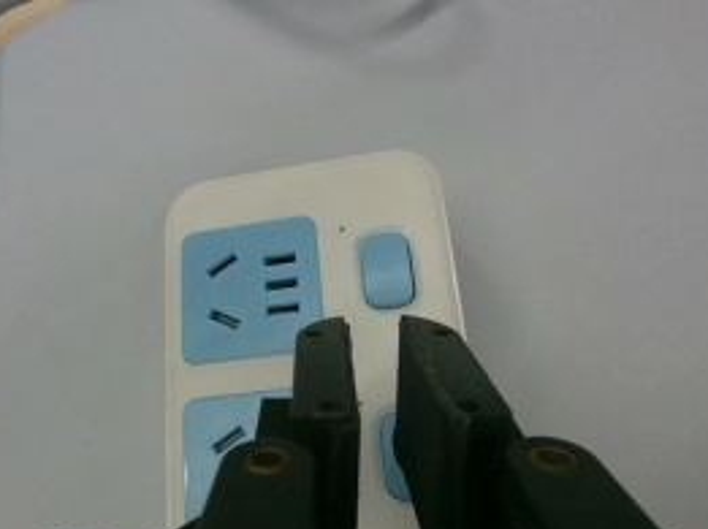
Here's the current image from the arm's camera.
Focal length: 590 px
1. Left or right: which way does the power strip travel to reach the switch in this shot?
right
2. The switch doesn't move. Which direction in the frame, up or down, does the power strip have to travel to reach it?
up
